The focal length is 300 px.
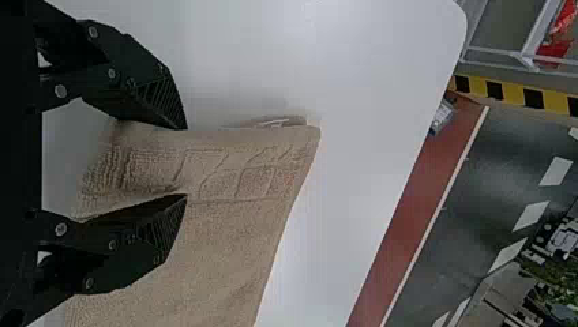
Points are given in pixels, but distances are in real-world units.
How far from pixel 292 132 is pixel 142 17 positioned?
126mm

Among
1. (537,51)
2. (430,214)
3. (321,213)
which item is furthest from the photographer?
(430,214)

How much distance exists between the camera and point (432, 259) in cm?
332.7

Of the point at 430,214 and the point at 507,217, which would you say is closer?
the point at 430,214

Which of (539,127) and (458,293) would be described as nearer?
(539,127)

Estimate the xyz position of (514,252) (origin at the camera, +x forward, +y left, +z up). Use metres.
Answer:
(6.272, -4.840, -1.944)

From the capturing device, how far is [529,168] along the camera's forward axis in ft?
13.748

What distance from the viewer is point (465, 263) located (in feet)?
13.899

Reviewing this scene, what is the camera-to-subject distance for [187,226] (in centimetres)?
21.9

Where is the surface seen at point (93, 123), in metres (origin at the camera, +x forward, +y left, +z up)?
(0.176, 0.117, 0.023)

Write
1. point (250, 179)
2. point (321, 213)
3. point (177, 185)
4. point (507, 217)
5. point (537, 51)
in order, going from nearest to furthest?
point (177, 185), point (250, 179), point (321, 213), point (537, 51), point (507, 217)

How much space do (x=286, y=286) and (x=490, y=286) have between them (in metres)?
6.881

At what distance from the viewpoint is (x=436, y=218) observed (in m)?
2.896

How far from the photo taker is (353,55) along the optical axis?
25.8cm

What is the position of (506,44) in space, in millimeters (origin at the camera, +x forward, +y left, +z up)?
(1605, -1194, 650)

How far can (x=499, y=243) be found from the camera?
5.000 m

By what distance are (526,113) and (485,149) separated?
1103 millimetres

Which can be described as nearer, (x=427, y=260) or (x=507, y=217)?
(x=427, y=260)

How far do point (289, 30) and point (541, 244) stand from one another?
30.677ft

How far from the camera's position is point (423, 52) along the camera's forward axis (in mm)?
311

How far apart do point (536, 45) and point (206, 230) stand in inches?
66.25

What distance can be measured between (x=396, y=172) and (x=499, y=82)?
169.5cm

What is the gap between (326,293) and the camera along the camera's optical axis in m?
0.404
